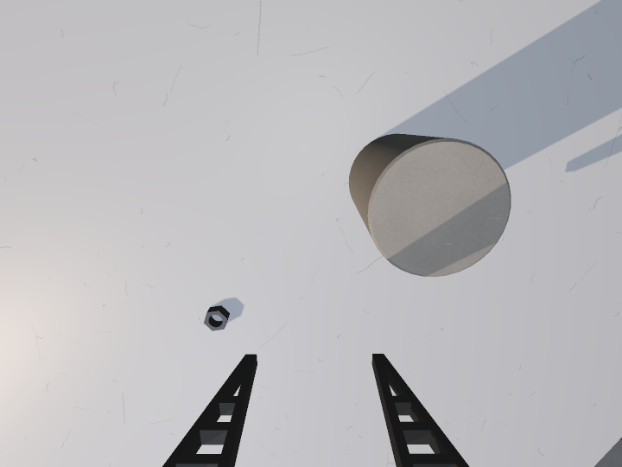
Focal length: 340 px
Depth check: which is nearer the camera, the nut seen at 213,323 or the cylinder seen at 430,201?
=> The cylinder
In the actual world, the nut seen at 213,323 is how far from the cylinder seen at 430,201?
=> Approximately 15.2 centimeters
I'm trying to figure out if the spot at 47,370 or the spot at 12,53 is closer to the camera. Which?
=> The spot at 12,53
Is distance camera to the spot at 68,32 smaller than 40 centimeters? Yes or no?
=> Yes
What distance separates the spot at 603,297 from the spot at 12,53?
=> Approximately 35.0 centimeters
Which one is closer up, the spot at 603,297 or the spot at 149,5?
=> The spot at 149,5
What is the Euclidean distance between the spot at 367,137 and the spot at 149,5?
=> Approximately 12.2 centimeters
